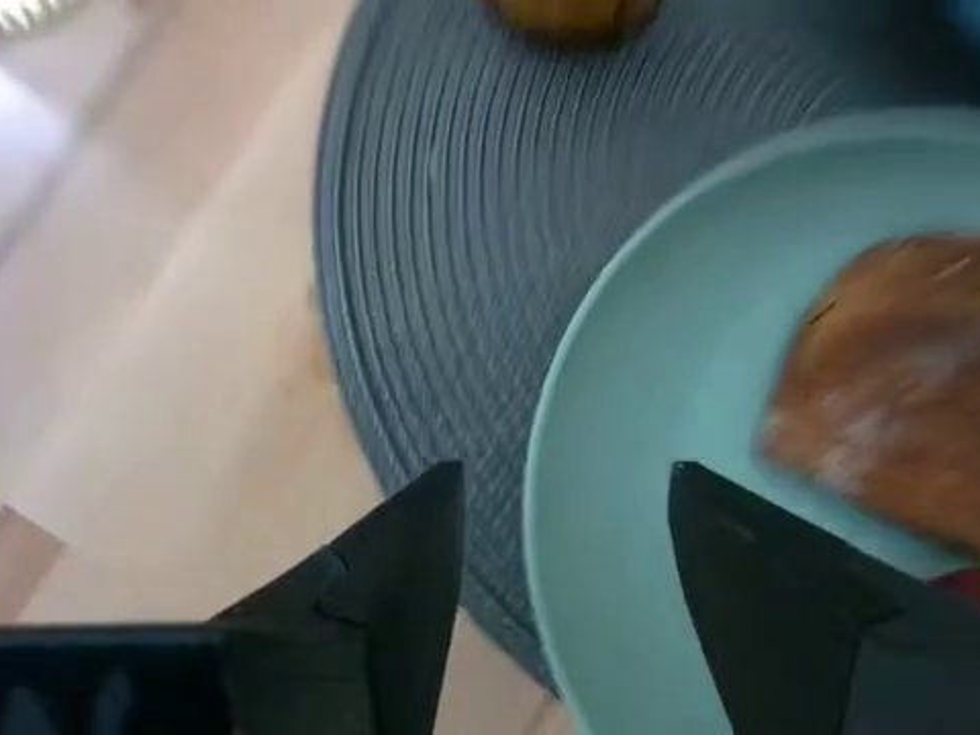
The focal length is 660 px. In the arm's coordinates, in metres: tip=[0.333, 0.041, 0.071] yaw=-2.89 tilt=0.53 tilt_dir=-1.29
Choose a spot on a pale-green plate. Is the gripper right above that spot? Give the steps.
Pale-green plate: at (703, 292)
Going straight down, the gripper lands at: (551, 491)
Error right in the picture ≈ 0.043 m
Error up in the picture ≈ 0.053 m
Picture right, in the arm's axes = (cos(yaw), sin(yaw)) = (cos(-2.89), sin(-2.89)) = (-0.969, -0.249)
Picture up, in the arm's axes = (-sin(yaw), cos(yaw)) = (0.249, -0.969)
Move = error right × picture right + error up × picture up = 0.043 × (-0.969, -0.249) + 0.053 × (0.249, -0.969) = (-0.028, -0.062) m
New position = tip + move = (0.333, 0.041) + (-0.028, -0.062) = (0.305, -0.021) m
Length of the move = √((-0.028)² + (-0.062)²) = 0.068 m
Lined up (within 0.02 m)? 0.068 ≥ 0.02, so no
